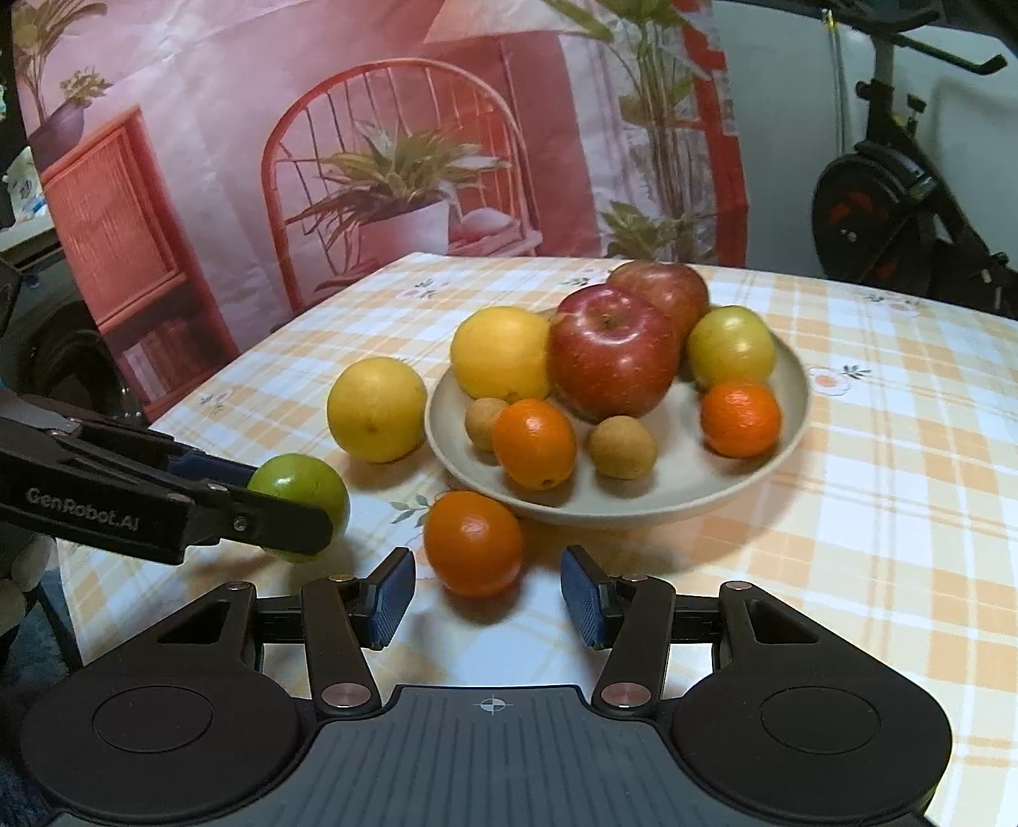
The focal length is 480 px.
**Question:** Trimming the image from the top edge downward, which of the lemon seen at [377, 408] or the loose orange seen at [473, 541] stays visible longer?
**Answer:** the loose orange

**Question:** If you rotated this photo by 180 degrees, would the loose orange seen at [473, 541] be the lower of the two, compared with the lemon seen at [377, 408]?
**Answer:** no

